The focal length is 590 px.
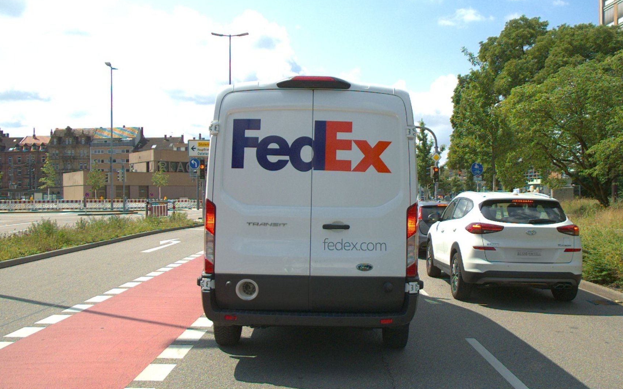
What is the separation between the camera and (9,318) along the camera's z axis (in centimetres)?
747

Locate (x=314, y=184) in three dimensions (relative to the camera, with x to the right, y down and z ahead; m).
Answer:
(0.03, -0.09, 5.16)

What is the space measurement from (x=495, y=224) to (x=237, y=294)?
15.6 ft

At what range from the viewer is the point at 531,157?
33643mm

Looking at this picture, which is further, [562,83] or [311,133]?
[562,83]

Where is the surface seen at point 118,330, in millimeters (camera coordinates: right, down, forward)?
(-2194, 1480, 6770)

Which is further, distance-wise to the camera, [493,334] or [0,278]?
[0,278]

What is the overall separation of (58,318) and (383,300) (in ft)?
14.8

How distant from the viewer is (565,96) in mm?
33190

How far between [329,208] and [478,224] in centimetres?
429

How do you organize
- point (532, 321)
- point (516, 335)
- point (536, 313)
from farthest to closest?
1. point (536, 313)
2. point (532, 321)
3. point (516, 335)

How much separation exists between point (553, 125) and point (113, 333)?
1193 inches

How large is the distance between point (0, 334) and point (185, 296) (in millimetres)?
2982

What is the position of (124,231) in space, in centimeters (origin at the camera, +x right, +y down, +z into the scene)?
(-658, 126, 2097)

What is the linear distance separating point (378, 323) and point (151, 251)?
476 inches

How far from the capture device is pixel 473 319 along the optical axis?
761cm

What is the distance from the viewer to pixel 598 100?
2851 cm

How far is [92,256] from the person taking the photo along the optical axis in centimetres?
1443

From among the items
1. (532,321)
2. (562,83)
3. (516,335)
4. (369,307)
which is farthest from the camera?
(562,83)

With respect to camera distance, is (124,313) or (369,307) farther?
(124,313)

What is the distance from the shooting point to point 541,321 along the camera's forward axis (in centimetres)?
746

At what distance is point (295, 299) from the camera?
5.06m

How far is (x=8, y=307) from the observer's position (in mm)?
8127
